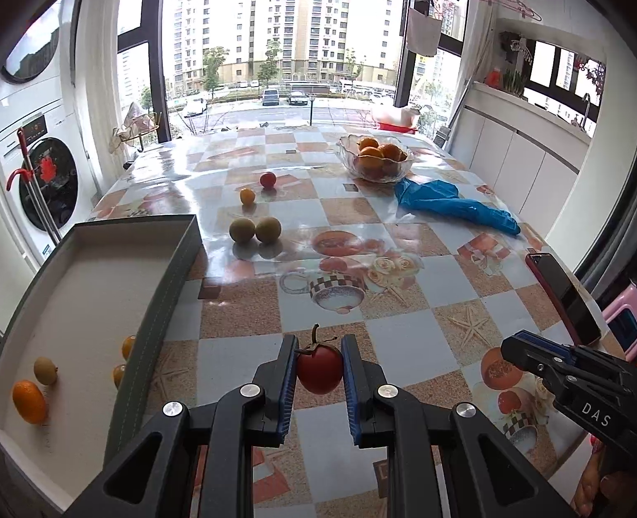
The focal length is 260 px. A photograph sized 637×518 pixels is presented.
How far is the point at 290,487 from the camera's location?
0.338 ft

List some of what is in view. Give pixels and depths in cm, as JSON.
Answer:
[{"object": "blue cloth", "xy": [454, 202], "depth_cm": 32.3}, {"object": "tabletop", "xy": [400, 250], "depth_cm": 26.8}, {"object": "grey tray", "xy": [168, 283], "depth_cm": 17.8}, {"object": "stemmed tomato", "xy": [319, 370], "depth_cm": 10.1}]

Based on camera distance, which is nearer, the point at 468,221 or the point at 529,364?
the point at 529,364

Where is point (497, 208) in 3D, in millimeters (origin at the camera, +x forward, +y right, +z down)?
(377, 326, -98)

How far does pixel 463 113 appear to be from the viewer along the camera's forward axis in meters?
1.512

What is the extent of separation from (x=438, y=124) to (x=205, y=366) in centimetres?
225.9

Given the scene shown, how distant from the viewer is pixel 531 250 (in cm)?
29.9

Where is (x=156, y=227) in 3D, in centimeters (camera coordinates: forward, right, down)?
(23.8, -17.7, -3.8)

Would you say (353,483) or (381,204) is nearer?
(353,483)

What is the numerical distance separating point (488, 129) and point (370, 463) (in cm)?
199.3

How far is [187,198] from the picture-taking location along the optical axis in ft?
1.075

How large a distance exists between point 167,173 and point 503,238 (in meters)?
0.578

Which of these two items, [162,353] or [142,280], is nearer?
[162,353]

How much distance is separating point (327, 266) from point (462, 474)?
0.211 meters

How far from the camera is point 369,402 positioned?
72 millimetres

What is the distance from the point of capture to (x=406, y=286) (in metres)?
0.229

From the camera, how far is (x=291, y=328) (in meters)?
0.191

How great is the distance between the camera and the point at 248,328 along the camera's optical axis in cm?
18.8
